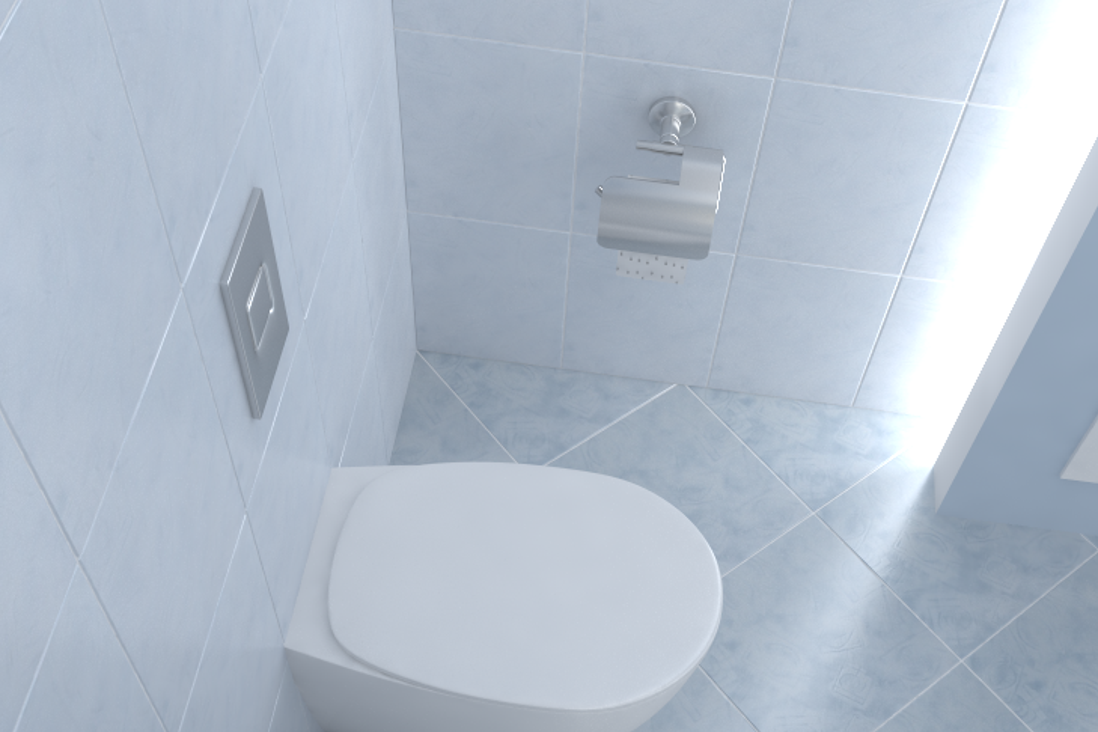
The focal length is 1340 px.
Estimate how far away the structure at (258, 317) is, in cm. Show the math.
Opposite edges: (253, 188), (259, 417)
Actual size ≈ 21.7 cm
Size in pixels = √((259 − 253)² + (417 − 188)²) = 229 px
Distance = focal length × actual size / size in pixels = 1340 × 21.7 / 229 = 127.0 cm
